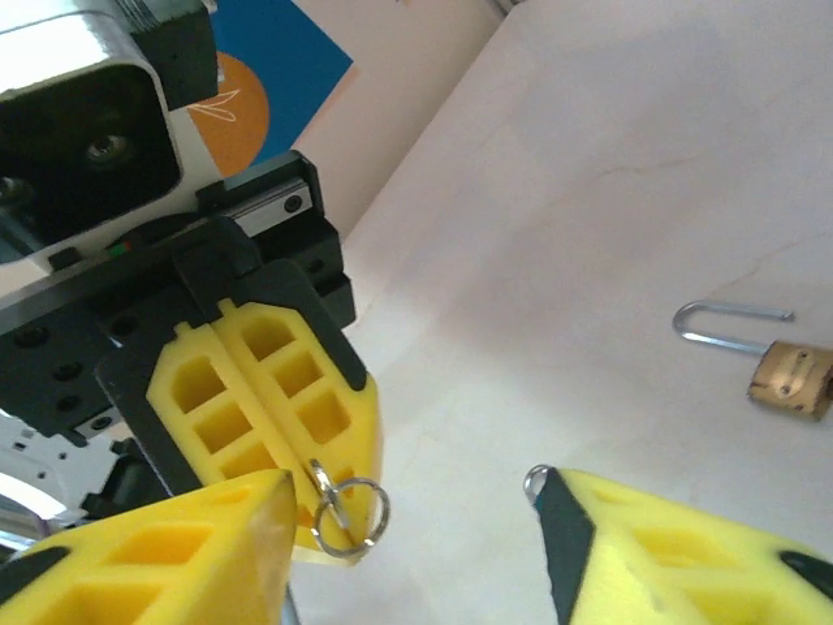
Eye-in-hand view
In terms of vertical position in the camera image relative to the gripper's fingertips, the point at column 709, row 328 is further up.
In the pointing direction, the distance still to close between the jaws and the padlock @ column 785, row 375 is 0.111 m.
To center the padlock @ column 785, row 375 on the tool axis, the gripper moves 0.153 m to the right and 0.047 m down.
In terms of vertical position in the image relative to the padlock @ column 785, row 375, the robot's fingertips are further down.
